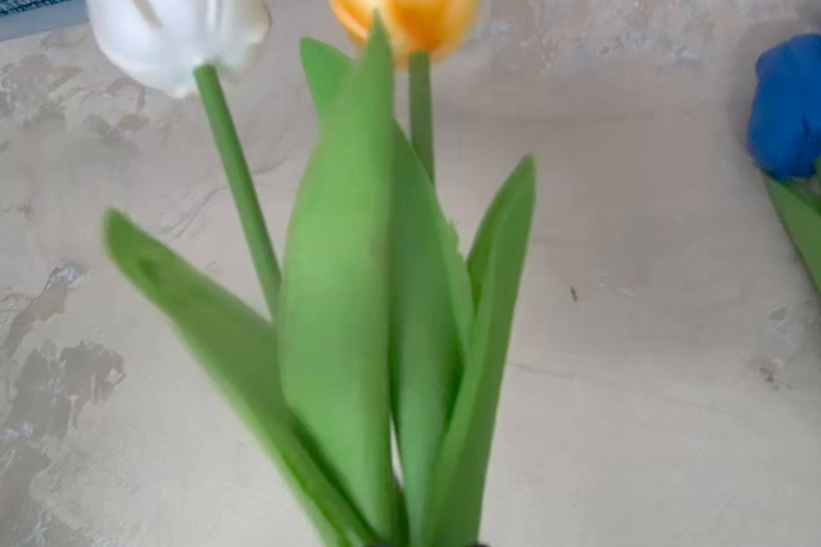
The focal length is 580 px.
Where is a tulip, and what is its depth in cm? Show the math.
Location: (815, 121)
Endpoints: (796, 37), (818, 160)
Span in the image = √((818 − 796)² + (160 − 37)²) = 125 px
True span ≈ 3.8 cm
Distance from the camera = focal length × true span ÷ span in the image = 580 × 3.8 ÷ 125 = 17.6 cm
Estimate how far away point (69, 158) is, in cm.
30.4
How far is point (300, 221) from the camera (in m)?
0.089
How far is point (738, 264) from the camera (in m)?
0.194
